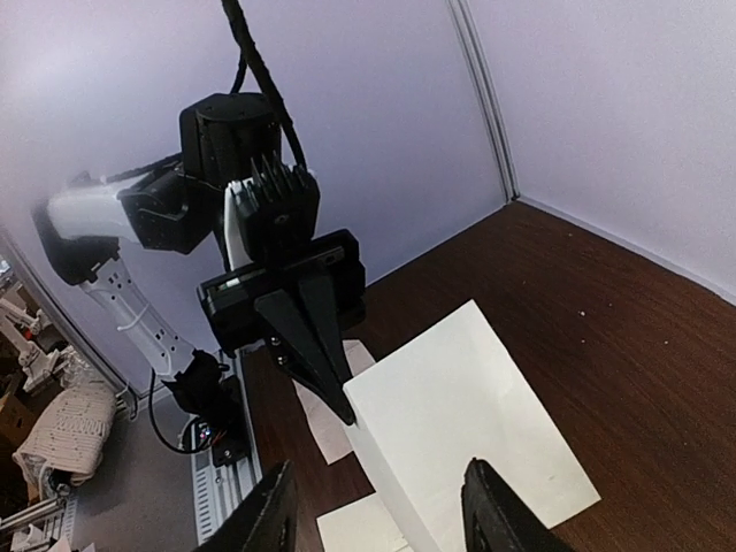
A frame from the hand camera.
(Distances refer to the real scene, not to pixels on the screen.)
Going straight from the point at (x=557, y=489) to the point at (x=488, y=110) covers 0.82 m.
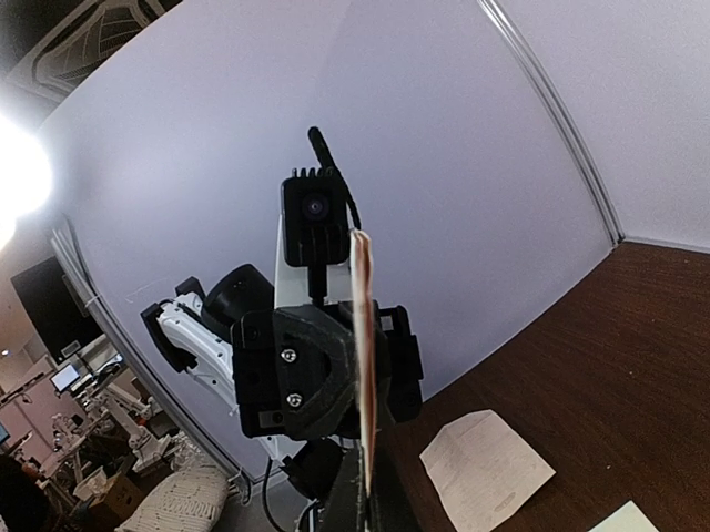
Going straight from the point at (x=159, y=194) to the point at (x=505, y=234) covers 0.68 m.
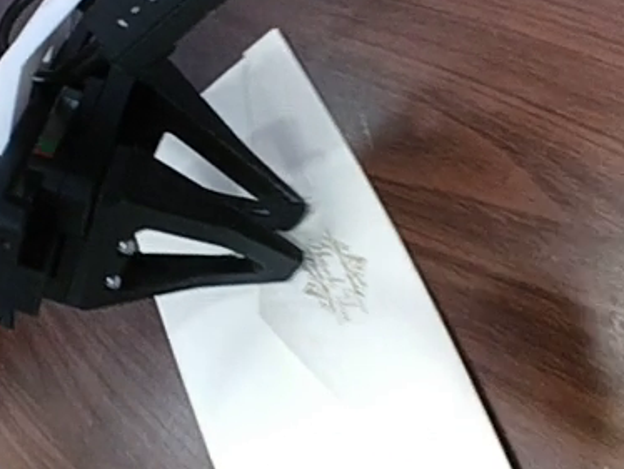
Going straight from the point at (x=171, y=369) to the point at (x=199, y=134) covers 0.11 m.
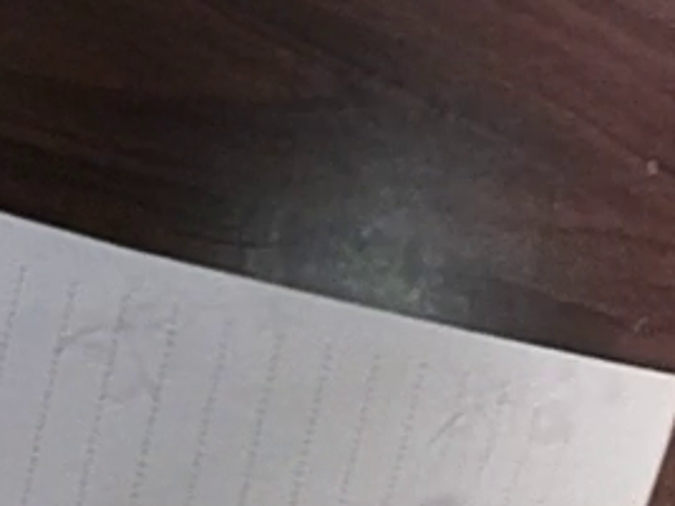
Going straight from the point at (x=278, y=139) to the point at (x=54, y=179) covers 0.04 m.
